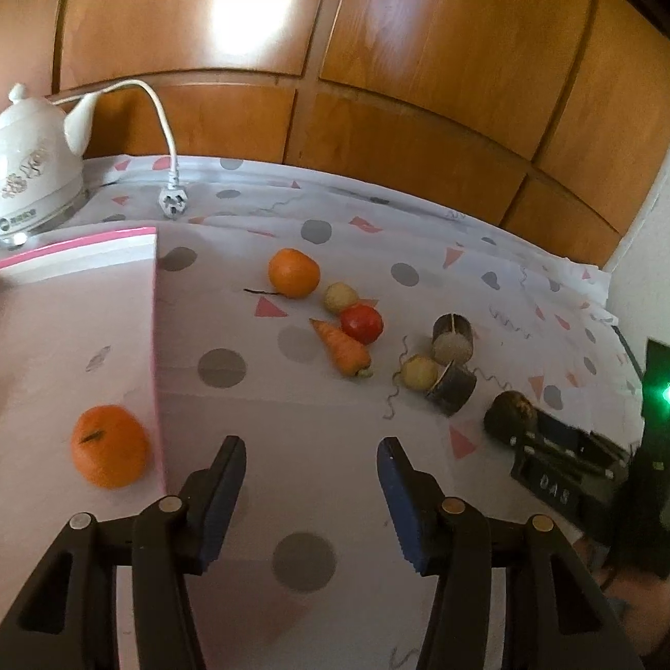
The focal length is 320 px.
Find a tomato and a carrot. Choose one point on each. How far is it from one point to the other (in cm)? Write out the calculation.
Tomato: pixel (361, 323), depth ≈ 21.7 cm
Carrot: pixel (344, 352), depth ≈ 20.4 cm
Offset across the image ≈ 2.5 cm
Depth offset = 21.7 - 20.4 = 1.3 cm
Distance = √(offset across the image² + depth offset²) = √(2.5² + 1.3²) = 2.8 cm
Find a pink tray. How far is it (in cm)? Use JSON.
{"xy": [55, 319], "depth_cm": 17.9}
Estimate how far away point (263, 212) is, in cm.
32.4
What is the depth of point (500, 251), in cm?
41.3
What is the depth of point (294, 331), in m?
0.222
